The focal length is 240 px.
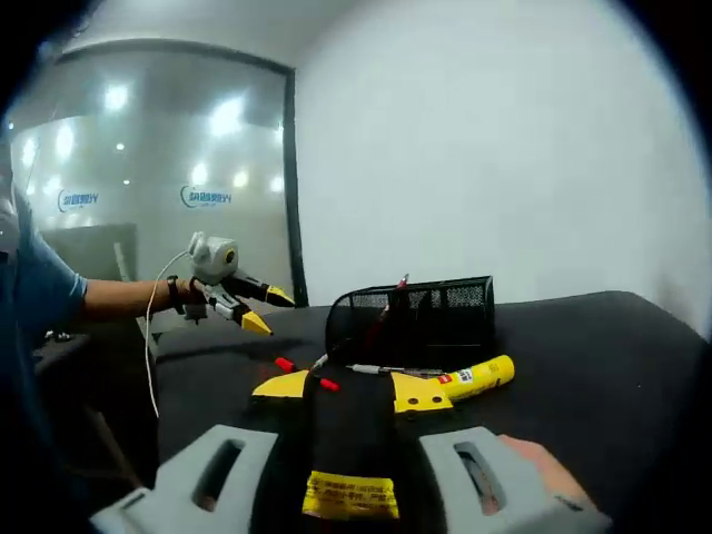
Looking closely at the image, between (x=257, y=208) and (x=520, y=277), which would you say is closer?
(x=520, y=277)

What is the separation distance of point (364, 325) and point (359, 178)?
64.8cm

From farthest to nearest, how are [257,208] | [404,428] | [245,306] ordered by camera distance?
[257,208]
[245,306]
[404,428]

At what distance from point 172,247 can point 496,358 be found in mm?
1045

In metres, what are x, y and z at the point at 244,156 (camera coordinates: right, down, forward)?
(-0.547, -0.552, 0.990)

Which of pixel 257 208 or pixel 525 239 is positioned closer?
pixel 525 239

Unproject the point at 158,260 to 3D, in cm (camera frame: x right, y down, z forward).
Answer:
(-77.6, -2.3, 69.6)

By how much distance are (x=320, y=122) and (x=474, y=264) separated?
0.959 meters

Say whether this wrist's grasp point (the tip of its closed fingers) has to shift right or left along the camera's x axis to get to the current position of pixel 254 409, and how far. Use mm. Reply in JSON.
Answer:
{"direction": "left", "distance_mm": 47}

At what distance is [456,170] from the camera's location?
591mm

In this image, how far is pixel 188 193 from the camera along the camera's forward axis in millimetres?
791

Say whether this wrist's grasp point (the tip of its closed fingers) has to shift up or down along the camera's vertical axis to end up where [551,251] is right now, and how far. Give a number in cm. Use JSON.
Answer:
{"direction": "up", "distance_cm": 9.2}

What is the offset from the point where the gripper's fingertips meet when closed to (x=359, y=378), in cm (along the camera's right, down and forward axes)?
(-0.4, 8.3, 13.9)

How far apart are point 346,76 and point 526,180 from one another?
3.083ft

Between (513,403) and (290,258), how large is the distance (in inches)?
43.75

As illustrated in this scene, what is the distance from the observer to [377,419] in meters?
0.172

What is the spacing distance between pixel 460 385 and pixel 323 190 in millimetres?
974

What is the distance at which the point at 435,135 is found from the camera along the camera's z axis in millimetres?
619

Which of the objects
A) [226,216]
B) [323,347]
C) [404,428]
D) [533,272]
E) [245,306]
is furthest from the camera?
[226,216]

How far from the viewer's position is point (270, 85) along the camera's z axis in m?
1.099

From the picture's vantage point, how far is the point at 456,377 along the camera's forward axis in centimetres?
17.7

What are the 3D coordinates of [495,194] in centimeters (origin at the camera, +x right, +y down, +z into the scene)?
(37.6, -19.3, 52.0)

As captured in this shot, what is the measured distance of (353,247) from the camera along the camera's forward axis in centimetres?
89.9

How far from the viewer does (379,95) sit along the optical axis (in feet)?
2.442

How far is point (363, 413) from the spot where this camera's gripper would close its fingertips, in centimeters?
9.9

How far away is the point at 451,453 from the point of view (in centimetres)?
4.4
